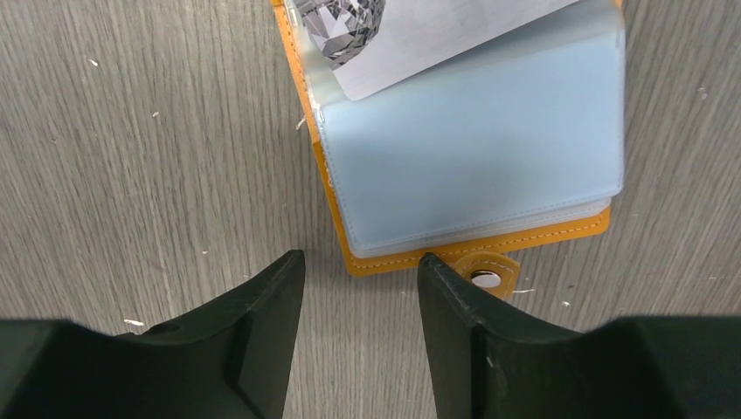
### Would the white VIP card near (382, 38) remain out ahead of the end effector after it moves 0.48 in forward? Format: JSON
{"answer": true}

